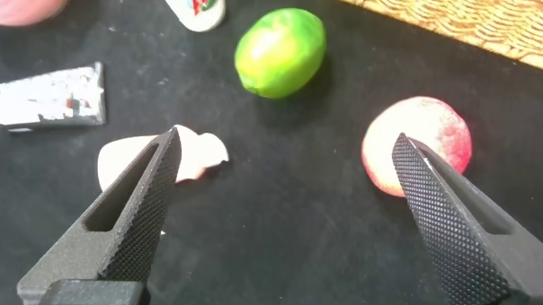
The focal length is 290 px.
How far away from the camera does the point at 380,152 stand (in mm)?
199

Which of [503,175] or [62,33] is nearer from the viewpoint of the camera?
[503,175]

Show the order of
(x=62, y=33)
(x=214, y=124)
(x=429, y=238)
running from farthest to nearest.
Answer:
1. (x=62, y=33)
2. (x=214, y=124)
3. (x=429, y=238)

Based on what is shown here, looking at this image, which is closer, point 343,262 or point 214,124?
point 343,262

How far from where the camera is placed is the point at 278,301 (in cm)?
23.4

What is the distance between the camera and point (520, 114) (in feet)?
0.754

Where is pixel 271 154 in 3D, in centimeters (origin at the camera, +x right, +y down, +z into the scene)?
(0.0, 0.2, 26.3)

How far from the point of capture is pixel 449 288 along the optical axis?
8.7 cm

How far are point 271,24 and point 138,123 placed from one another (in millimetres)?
167

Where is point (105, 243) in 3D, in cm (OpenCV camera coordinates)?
(-4.4, 2.4, 7.5)

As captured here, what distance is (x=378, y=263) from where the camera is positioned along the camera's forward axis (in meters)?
0.226

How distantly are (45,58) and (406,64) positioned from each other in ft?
1.302

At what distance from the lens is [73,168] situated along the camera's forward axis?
0.978 feet

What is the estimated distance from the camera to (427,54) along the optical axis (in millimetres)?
256

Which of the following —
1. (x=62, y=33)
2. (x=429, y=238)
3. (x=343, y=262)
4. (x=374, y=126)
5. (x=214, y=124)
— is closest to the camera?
(x=429, y=238)

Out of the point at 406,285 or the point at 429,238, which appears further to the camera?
the point at 406,285

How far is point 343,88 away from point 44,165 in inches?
12.59

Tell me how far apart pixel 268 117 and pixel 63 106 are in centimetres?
21.6

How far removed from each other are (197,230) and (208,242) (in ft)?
0.050

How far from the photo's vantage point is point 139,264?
0.086 meters

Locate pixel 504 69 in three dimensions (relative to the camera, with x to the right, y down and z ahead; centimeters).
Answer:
(19.0, -6.8, 24.0)

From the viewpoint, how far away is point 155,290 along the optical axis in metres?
0.256
